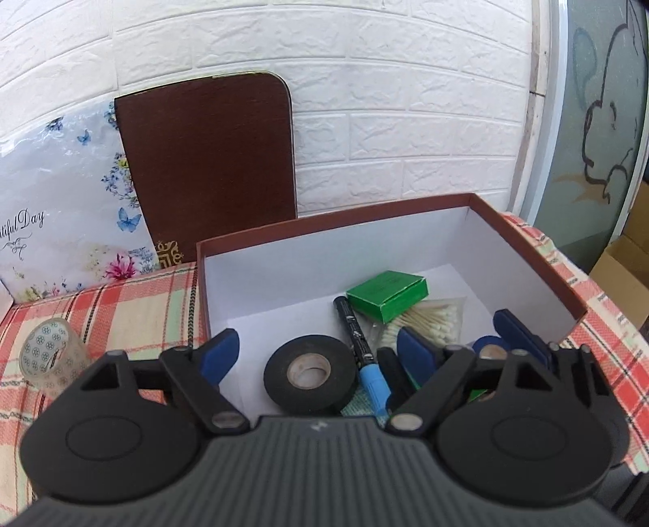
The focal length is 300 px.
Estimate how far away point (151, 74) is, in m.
0.267
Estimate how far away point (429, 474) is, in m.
0.043
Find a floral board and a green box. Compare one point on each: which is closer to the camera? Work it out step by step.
Floral board: at (73, 226), depth ≈ 30.8 cm
Green box: at (384, 297), depth ≈ 27.5 cm
Comparison: 27.5 < 30.8
Answer: green box
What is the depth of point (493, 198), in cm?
54.2
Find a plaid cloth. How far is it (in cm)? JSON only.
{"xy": [142, 315], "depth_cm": 31.0}
